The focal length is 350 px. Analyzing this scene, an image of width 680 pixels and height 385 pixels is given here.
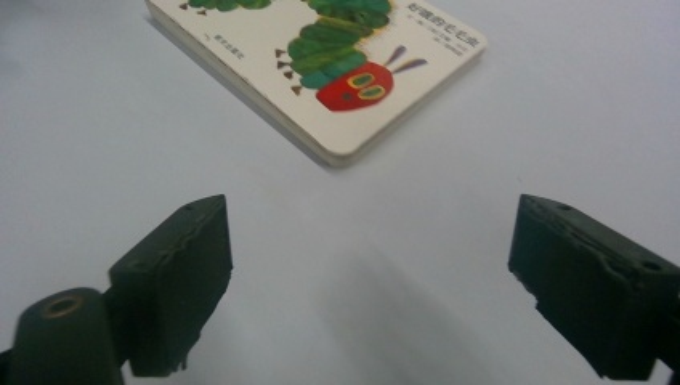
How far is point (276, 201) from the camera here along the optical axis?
0.16 m

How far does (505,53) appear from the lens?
0.22 meters

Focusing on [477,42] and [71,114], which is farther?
[477,42]

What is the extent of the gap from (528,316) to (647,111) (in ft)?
0.49

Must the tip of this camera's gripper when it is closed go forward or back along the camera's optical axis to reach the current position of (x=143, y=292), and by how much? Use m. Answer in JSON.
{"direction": "back", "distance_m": 0.050}

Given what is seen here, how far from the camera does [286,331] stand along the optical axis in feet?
0.42

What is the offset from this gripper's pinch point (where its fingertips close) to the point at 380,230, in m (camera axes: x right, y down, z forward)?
(0.009, 0.008, 0.039)

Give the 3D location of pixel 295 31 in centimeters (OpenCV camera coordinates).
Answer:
(-2.7, -10.4, 22.2)

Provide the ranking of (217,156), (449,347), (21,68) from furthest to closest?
(21,68) > (217,156) > (449,347)

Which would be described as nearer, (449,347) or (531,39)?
(449,347)

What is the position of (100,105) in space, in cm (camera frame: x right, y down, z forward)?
(-13.1, -4.9, 19.0)

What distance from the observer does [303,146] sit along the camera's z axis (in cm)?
17.6

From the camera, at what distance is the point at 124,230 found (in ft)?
0.49

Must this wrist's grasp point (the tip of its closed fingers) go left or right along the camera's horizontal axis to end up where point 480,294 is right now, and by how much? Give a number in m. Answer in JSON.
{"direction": "right", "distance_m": 0.047}

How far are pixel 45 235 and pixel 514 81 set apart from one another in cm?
25.0

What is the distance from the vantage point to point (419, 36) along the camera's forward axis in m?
0.22

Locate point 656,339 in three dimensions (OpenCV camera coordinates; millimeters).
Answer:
(57, 26, 62)

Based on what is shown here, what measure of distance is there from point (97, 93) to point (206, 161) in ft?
0.28

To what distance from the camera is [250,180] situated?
16.4cm

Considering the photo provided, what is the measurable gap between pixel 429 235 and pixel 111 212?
0.14 meters

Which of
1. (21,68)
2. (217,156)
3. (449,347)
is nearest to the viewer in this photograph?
(449,347)

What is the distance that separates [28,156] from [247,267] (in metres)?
0.13

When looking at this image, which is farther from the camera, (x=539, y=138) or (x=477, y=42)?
(x=477, y=42)

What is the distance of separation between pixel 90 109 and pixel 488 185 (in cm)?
21.1

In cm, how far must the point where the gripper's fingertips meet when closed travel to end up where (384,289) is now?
3.9

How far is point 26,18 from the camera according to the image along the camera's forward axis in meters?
0.23

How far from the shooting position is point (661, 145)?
18.0 centimetres
